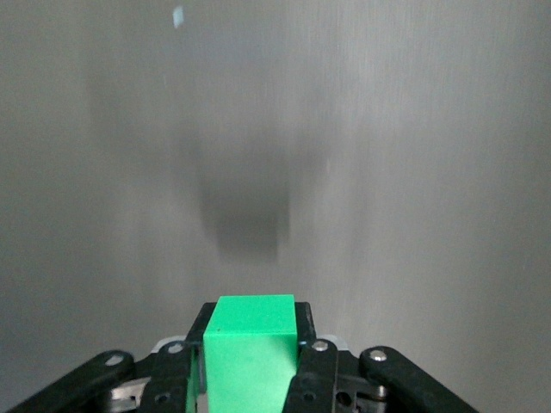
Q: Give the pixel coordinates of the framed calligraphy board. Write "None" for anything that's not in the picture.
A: None
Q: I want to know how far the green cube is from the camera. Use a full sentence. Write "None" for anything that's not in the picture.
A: From the lens, the green cube is about 123 mm away.
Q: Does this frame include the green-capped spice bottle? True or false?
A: false
